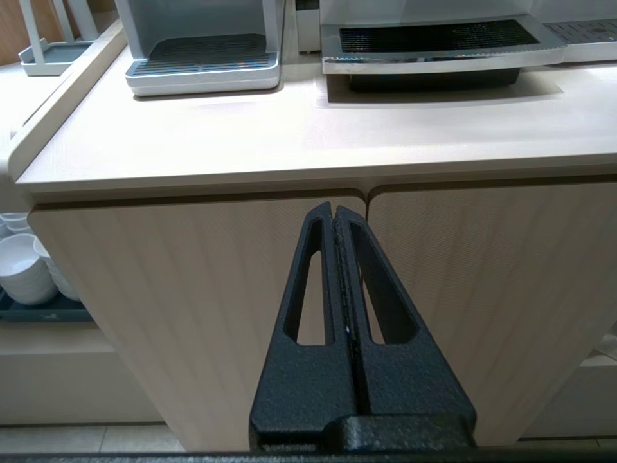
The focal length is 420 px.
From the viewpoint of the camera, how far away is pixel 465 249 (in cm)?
53.5

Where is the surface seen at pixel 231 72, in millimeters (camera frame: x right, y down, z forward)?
(-105, -215, 565)

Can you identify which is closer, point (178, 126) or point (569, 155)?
point (569, 155)

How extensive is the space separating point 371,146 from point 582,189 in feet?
0.790

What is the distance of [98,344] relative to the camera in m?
0.873

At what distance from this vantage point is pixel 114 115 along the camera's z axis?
1.823 ft

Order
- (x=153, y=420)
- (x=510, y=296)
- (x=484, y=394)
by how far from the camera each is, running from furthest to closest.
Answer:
(x=153, y=420), (x=484, y=394), (x=510, y=296)

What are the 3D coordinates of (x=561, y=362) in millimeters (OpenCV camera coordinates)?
(448, 232, 741)

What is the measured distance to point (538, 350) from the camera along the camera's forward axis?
0.712 meters

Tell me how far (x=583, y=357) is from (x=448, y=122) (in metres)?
0.515

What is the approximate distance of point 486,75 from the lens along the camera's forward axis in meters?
0.556

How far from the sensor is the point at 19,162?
458 mm

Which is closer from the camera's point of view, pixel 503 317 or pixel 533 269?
pixel 533 269

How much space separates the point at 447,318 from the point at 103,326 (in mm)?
527

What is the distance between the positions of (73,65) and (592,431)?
1.339 meters

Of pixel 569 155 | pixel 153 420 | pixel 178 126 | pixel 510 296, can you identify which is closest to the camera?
pixel 569 155

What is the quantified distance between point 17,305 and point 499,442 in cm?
116.2

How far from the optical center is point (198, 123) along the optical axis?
0.529 m

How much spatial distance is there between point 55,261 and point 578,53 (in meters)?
0.767

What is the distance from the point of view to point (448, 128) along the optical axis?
0.496 metres

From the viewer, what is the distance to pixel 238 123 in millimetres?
525

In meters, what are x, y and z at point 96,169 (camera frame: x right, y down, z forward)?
(-0.237, -0.069, 0.460)

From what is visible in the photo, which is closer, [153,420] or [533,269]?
[533,269]
